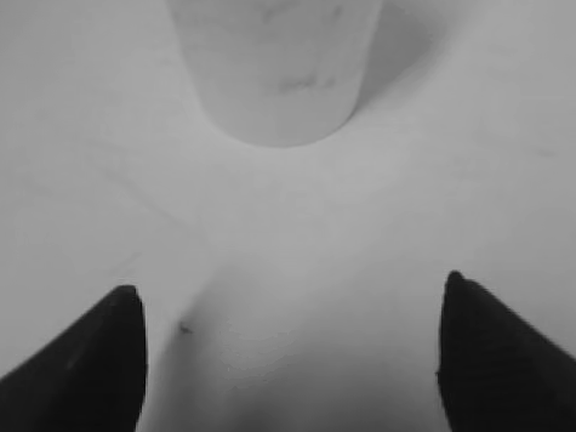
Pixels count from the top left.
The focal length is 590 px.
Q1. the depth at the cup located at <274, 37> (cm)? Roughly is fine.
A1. 14 cm

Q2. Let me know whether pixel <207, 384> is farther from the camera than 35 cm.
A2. No

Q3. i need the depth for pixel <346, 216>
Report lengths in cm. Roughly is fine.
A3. 17 cm

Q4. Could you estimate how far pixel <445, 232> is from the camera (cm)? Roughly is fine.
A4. 17 cm

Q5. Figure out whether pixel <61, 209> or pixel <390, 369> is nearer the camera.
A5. Pixel <390, 369>

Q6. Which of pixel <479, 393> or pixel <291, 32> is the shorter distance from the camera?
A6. Pixel <479, 393>

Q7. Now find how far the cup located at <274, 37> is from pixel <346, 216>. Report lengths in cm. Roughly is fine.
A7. 6 cm

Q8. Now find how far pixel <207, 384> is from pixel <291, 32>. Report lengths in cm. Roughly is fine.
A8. 9 cm

